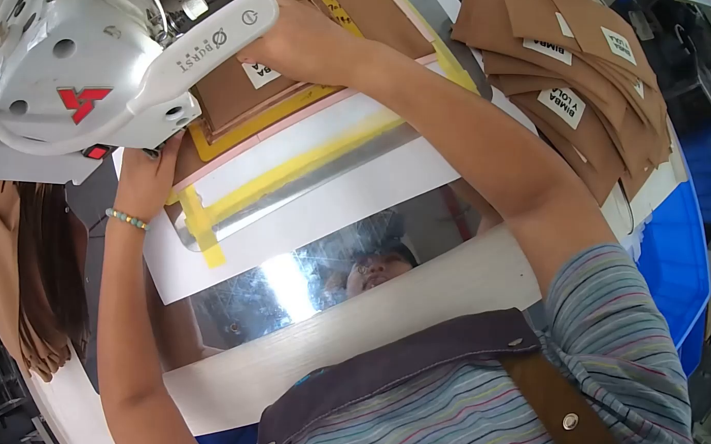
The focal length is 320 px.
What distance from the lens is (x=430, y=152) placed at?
323 mm

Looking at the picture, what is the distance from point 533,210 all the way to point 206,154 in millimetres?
340

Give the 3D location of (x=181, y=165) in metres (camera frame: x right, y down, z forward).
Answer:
(-0.194, -0.067, 0.316)

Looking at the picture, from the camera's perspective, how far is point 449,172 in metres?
0.322

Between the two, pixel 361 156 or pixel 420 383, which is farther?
pixel 361 156

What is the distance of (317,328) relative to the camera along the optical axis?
1.112 feet

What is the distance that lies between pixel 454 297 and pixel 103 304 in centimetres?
39.8

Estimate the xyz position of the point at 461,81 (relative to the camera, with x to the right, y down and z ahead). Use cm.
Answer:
(12.4, -16.0, 32.4)

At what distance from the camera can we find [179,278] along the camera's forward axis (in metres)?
0.330

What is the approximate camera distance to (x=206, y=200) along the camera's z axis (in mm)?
329

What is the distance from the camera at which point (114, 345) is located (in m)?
0.247

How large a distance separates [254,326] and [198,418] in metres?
0.181

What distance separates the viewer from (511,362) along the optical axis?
19.5 centimetres

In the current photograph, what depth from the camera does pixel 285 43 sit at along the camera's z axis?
0.854 feet

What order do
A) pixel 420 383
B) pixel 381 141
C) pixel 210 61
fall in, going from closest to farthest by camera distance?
pixel 210 61, pixel 420 383, pixel 381 141

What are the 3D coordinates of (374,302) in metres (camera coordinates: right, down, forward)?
(0.022, 0.089, 0.342)

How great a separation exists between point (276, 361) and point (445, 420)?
0.729 ft

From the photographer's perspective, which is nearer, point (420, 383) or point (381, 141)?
point (420, 383)

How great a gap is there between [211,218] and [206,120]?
116mm

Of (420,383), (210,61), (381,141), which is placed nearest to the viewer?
(210,61)

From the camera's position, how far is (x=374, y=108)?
32.2 cm

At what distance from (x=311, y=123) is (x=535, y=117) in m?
0.260
